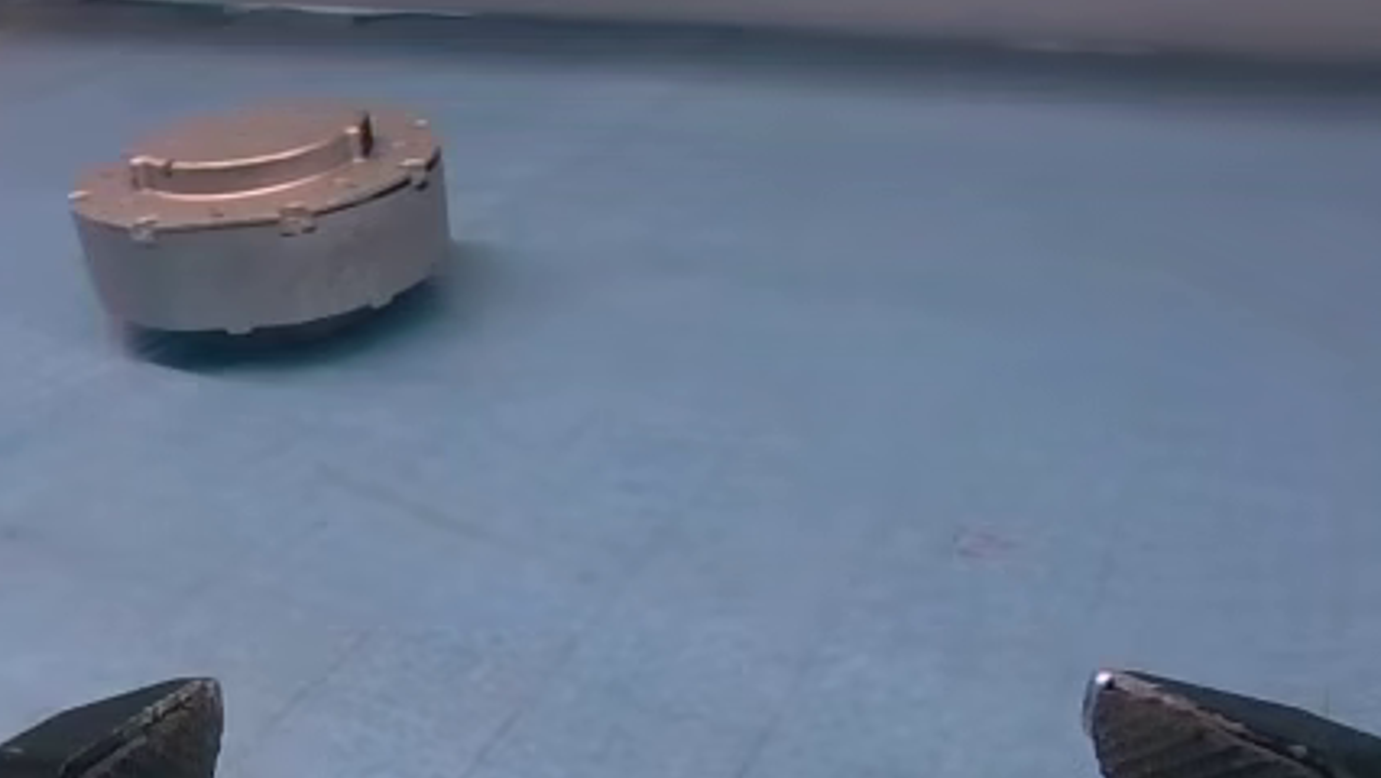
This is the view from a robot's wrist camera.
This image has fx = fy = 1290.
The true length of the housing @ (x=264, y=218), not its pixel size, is 9.1 centimetres.
